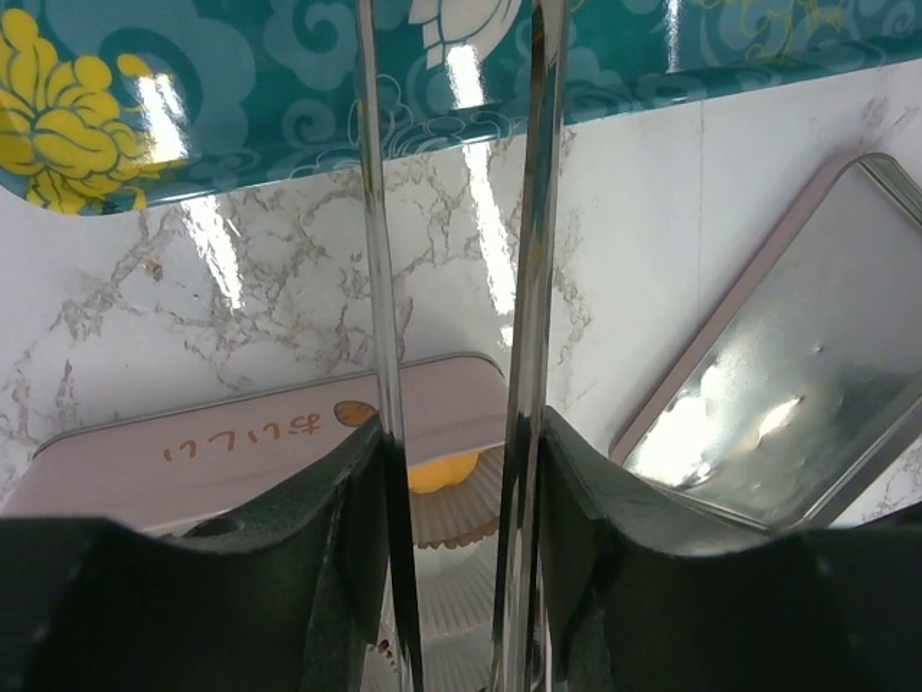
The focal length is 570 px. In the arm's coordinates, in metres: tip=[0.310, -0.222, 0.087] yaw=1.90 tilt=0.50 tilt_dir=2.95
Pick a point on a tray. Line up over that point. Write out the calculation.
Tray: at (139, 104)
Spot straight below the gripper: (412, 313)
Gap right in the image ≈ -0.076 m
Gap up in the image ≈ 0.076 m
Image right, in the arm's axes = (cos(yaw), sin(yaw)) = (cos(1.90), sin(1.90)) = (-0.323, 0.946)
Image up, in the arm's axes = (-sin(yaw), cos(yaw)) = (-0.946, -0.323)
Move = gap right · image right + gap up · image up = -0.076 · (-0.323, 0.946) + 0.076 · (-0.946, -0.323) = (-0.047, -0.096) m
Goal = tip + move = (0.310, -0.222) + (-0.047, -0.096) = (0.263, -0.318) m
Distance to move = √((-0.047)² + (-0.096)²) = 0.107 m
Lined up before moving (within 0.02 m)? 0.107 ≥ 0.02, so no
